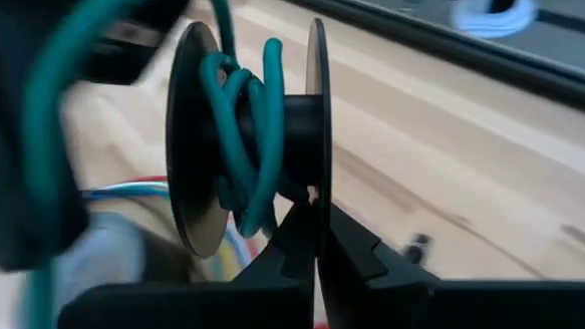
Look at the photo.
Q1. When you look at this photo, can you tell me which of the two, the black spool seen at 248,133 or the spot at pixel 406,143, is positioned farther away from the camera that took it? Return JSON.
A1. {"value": "spot at pixel 406,143"}

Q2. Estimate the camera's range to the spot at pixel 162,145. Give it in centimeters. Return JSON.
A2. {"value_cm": 37.4}

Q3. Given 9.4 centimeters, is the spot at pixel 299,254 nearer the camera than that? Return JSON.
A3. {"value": true}

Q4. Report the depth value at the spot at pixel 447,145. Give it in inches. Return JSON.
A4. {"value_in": 11.5}

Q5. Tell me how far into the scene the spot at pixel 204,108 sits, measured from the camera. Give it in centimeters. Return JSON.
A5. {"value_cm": 9.7}

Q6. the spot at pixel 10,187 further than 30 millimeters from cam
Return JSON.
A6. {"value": true}

